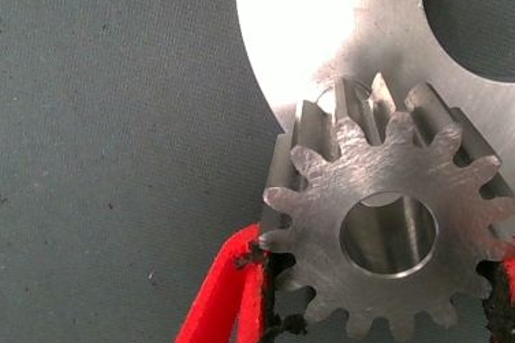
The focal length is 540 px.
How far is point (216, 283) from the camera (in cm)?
8.0
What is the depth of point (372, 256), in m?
0.09
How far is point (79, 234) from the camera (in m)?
0.15
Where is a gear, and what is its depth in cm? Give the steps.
Pixel: (377, 243)
Opposite edges: (265, 199), (510, 215)
Size in the image = sqrt((510 - 265)**2 + (215 - 199)**2) = 246 px
Actual size ~ 3.8 cm
Distance from the camera = focal length * actual size / size in the image = 540 * 3.8 / 246 = 8.3 cm
